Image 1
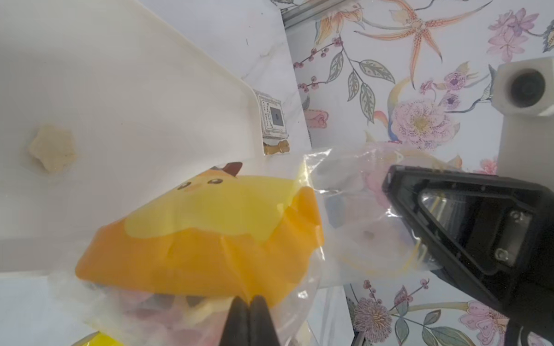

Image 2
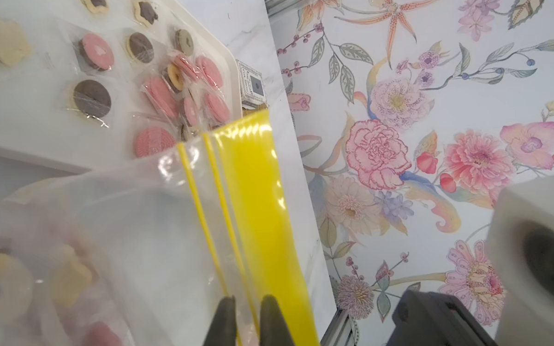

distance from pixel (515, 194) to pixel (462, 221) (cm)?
66.3 cm.
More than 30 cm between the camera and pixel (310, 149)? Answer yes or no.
Yes.
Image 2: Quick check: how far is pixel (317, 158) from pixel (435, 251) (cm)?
30.9 cm.
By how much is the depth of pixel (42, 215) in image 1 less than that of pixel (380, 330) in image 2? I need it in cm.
55.8 cm.
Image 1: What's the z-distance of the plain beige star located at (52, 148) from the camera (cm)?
19.9 cm.
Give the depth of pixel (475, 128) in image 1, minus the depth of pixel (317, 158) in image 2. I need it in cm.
-13.4 cm.
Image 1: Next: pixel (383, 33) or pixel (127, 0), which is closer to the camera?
Pixel (127, 0).
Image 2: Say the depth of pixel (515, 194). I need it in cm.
9.3 cm.
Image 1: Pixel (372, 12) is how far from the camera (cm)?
71.5 cm.
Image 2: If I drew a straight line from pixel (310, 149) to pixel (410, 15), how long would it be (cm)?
36.2 cm.
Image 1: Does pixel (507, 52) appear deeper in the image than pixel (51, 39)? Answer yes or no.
Yes.
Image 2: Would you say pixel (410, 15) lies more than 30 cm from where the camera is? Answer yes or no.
Yes.
